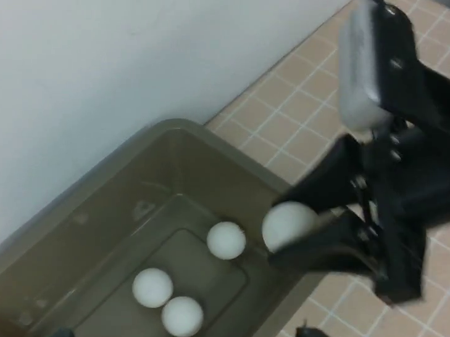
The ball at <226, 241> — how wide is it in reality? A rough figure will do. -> 0.04 metres
